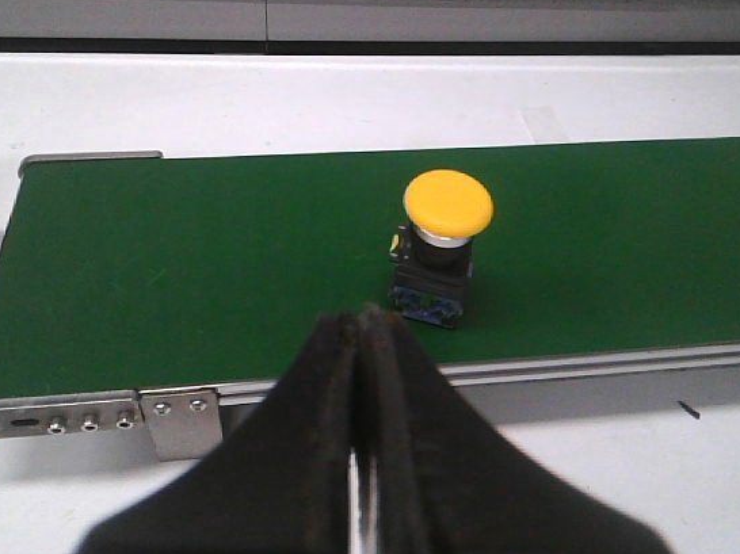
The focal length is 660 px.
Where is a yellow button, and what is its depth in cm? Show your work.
Location: (446, 201)
Edge pixels: (404, 203), (491, 203)
Span in the image = 491 - 404 = 87 px
True span ~ 3.8 cm
Depth = focal length * true span / span in the image = 660 * 3.8 / 87 = 28.8 cm
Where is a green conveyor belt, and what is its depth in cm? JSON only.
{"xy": [148, 274], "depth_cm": 33.6}
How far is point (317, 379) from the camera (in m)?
0.09
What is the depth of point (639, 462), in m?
0.36
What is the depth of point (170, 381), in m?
0.30
